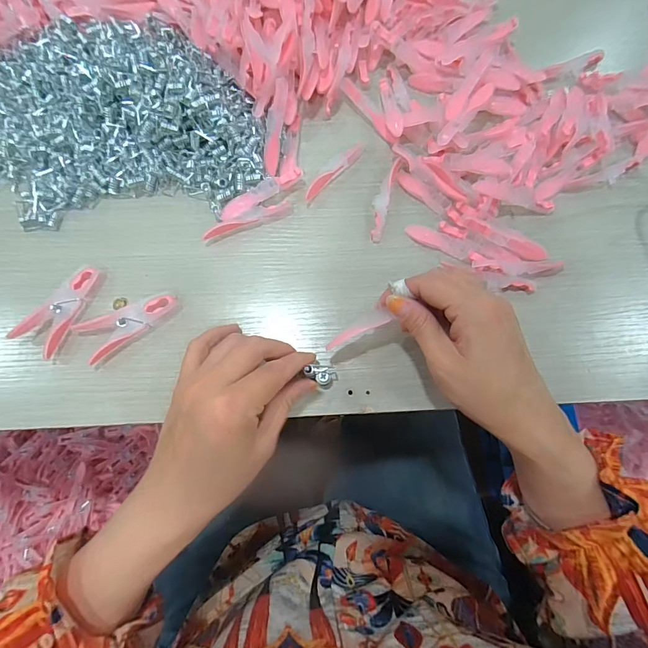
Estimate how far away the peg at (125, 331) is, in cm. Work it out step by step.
Endpoints: (71, 330), (178, 302)
Real span ≈ 8.7 cm
Span in the image = √((178 - 71)² + (330 - 302)²) = 111 px
Focal length ≈ 370 px
Distance = focal length × real span / span in the image = 370 × 8.7 / 111 = 29.0 cm
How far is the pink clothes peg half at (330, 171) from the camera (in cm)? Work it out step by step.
Endpoints: (304, 198), (361, 146)
Real span ≈ 6.9 cm
Span in the image = √((361 - 304)² + (198 - 146)²) = 77 px
Distance = focal length × real span / span in the image = 370 × 6.9 / 77 = 33.2 cm
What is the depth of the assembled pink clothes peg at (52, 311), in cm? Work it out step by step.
Endpoints: (100, 270), (43, 358)
Real span ≈ 8.3 cm
Span in the image = √((100 - 43)² + (358 - 270)²) = 105 px
Distance = focal length × real span / span in the image = 370 × 8.3 / 105 = 29.2 cm
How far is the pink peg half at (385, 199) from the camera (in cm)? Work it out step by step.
Endpoints: (395, 157), (372, 241)
Real span ≈ 7.6 cm
Span in the image = √((395 - 372)² + (241 - 157)²) = 87 px
Distance = focal length × real span / span in the image = 370 × 7.6 / 87 = 32.3 cm
